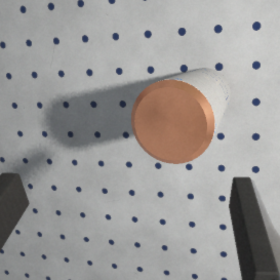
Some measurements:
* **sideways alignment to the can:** Right 2.1 cm
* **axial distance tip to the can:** 6.2 cm
